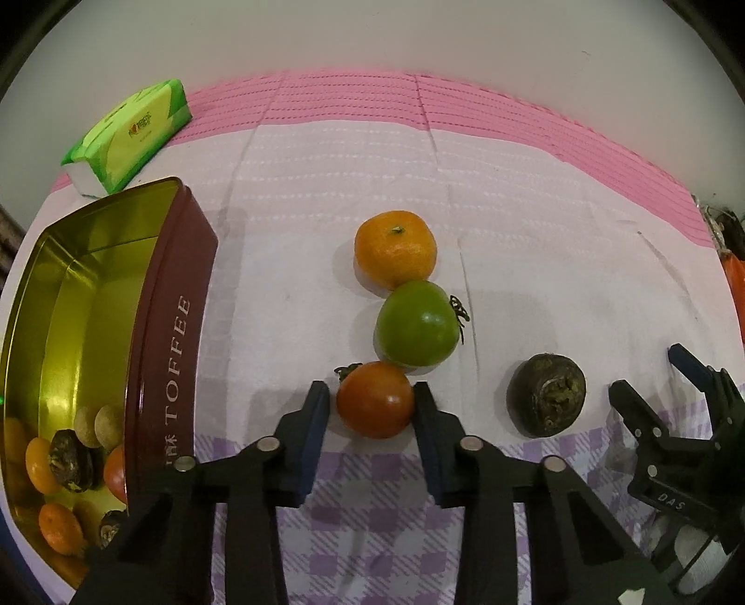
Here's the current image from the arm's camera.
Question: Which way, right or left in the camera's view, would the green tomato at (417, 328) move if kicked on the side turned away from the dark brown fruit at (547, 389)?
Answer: Right

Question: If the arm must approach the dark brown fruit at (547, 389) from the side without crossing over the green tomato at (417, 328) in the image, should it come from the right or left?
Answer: Right

